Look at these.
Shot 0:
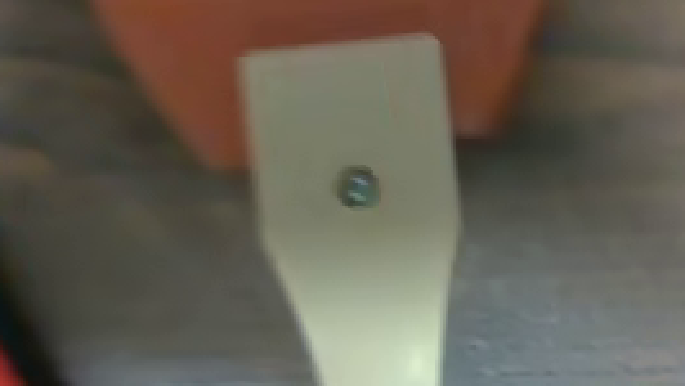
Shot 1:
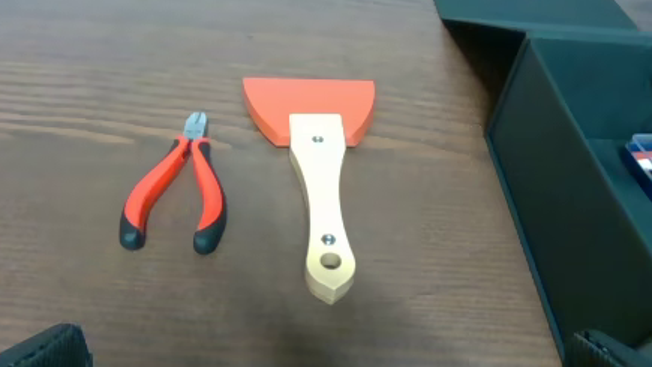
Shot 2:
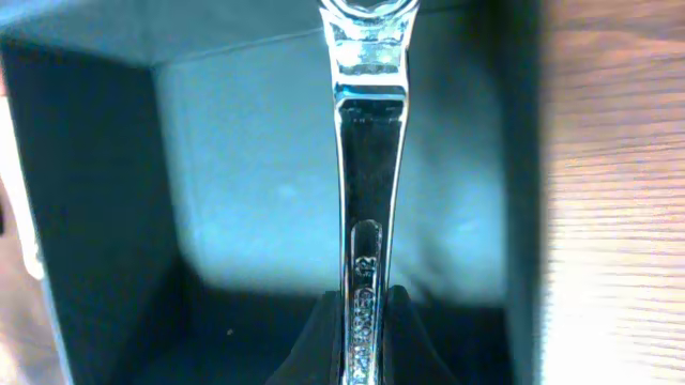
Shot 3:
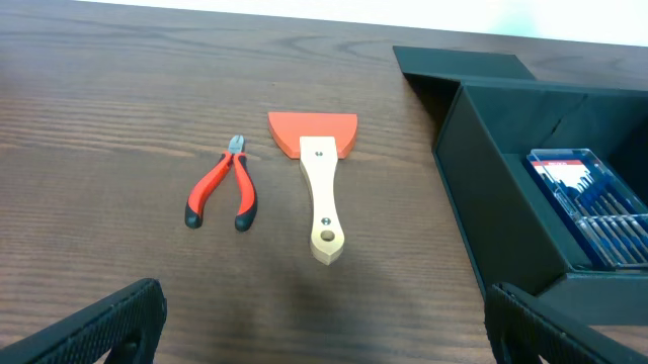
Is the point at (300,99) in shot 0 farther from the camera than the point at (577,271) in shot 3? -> No.
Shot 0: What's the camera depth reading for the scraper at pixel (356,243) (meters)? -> About 0.141 m.
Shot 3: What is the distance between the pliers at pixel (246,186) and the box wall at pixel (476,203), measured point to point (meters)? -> About 0.183 m.
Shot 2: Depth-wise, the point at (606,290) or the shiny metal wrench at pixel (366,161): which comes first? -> The shiny metal wrench at pixel (366,161).
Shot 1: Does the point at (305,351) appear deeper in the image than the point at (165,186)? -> No.
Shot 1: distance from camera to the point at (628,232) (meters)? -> About 0.191 m.
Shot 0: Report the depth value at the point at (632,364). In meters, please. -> About 0.158 m.
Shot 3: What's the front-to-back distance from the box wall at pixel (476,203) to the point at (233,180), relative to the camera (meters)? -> About 0.040 m.
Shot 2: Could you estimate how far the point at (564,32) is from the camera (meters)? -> About 0.147 m.
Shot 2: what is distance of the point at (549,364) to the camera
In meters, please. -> About 0.171 m.
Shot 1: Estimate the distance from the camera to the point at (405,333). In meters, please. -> About 0.238 m.
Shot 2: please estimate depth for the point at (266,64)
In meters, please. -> About 0.184 m.
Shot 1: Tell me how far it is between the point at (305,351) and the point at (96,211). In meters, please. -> About 0.141 m.
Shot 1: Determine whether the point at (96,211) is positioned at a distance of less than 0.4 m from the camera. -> Yes.
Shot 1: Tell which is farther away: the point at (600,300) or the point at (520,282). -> The point at (520,282).
